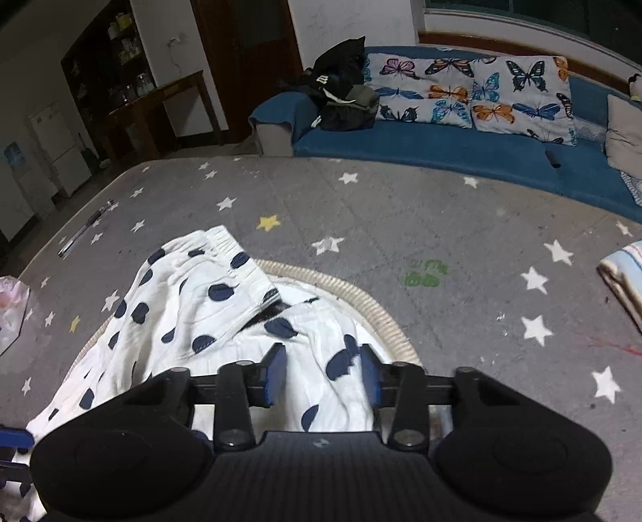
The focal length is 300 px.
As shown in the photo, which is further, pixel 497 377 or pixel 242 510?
pixel 497 377

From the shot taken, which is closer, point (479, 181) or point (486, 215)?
point (486, 215)

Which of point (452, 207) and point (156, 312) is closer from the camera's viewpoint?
point (156, 312)

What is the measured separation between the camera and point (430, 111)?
4.023ft

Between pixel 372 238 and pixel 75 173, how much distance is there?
4.88 m

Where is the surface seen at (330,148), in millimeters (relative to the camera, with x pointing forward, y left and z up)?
(1171, -39, 539)

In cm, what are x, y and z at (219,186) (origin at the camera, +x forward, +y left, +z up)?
(37.7, 13.8, 12.3)

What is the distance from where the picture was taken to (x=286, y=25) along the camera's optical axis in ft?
4.92

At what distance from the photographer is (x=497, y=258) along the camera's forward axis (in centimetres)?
21.2

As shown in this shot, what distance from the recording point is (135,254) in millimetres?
308

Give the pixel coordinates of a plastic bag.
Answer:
(10, 309)

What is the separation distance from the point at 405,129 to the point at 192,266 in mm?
1270

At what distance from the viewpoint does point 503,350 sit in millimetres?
161

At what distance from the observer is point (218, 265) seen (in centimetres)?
24.9

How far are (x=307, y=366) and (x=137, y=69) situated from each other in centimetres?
369.3

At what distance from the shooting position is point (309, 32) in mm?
1492

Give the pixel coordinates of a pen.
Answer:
[87, 225]

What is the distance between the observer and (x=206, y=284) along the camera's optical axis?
235mm

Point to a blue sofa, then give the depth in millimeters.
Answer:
[461, 148], 1031 millimeters

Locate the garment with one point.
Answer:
[192,305]

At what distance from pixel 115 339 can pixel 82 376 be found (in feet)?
0.18
